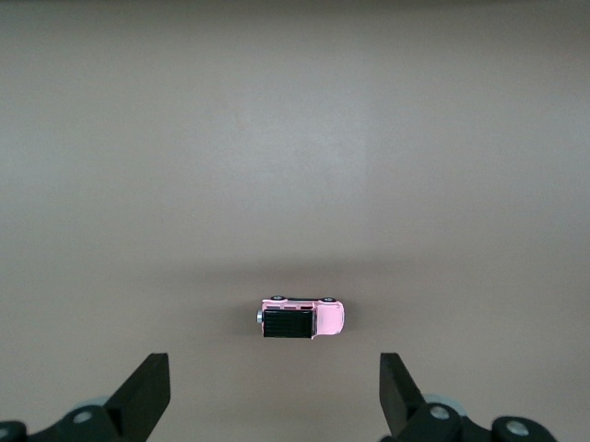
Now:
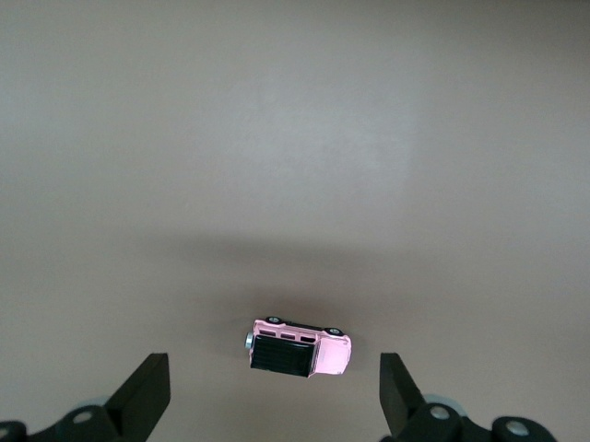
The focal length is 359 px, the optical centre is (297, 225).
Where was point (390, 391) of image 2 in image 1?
on the gripper
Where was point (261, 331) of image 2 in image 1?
[268, 307]
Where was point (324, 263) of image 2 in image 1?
[311, 245]
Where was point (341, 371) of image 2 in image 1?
[339, 331]
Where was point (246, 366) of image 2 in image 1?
[260, 337]
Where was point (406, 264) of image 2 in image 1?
[377, 236]
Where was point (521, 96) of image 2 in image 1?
[446, 86]
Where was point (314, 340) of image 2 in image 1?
[312, 307]
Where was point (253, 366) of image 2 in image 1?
[265, 335]
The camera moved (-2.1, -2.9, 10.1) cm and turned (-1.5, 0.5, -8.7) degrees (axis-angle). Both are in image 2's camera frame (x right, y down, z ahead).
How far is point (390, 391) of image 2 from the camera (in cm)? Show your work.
Same point in image 1: it moves with the camera, so can't triangulate
Depth by eye ≈ 13.4 cm
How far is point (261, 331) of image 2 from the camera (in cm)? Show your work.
Same point in image 1: (268, 307)
Lens distortion: small
Without the rotation = (268, 307) rotated by (1.5, -0.5, 8.7) degrees = (254, 292)
Parallax in y = 292 - 331 = -39 px
Pixels from centre = 292 - 225 = 67 px
Depth = (focal length × move down - pixels from centre × move ahead) / parallax = (359 × (-2.9) - 67 × 10.1) / (-39) = (-1041.1 - 676.7) / (-39) = -1717.8 / (-39) = 44.0 cm
